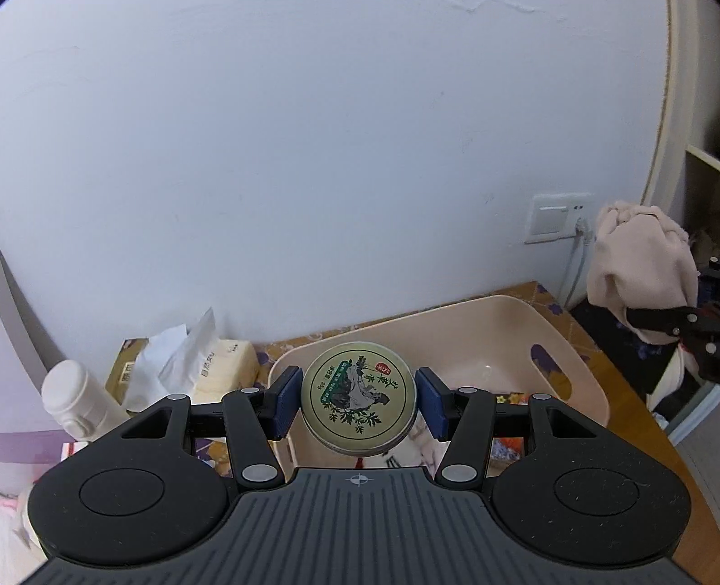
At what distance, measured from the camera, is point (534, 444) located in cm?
6.8

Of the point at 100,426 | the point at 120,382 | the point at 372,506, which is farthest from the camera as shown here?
the point at 120,382

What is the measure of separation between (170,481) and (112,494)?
0.01 m

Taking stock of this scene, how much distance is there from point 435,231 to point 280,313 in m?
0.24

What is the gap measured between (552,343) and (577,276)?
1.177ft

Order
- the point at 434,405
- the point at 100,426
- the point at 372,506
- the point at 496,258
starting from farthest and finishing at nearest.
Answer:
1. the point at 496,258
2. the point at 100,426
3. the point at 434,405
4. the point at 372,506

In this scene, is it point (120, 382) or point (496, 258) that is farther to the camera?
point (496, 258)

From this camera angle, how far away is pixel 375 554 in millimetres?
42

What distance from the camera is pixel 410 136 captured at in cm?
35.0

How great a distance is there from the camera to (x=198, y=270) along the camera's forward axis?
0.39m

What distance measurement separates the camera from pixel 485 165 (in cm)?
40.5

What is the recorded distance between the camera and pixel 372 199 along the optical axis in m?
0.39

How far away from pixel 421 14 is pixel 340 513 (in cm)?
39.8

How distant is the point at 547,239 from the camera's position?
51.3cm

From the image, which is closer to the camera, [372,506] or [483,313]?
[372,506]

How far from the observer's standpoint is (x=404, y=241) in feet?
1.44

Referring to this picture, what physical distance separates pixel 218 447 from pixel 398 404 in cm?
34.9

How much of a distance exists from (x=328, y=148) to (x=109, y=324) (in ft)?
1.27

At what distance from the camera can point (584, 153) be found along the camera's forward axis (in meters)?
0.42

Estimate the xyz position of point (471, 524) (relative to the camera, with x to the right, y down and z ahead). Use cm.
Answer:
(2.0, 4.1, 4.7)

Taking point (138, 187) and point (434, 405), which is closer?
point (434, 405)

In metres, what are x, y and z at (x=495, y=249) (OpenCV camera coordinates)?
(0.210, -0.068, 0.498)

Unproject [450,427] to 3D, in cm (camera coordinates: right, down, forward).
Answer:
(2.7, 4.1, 9.5)
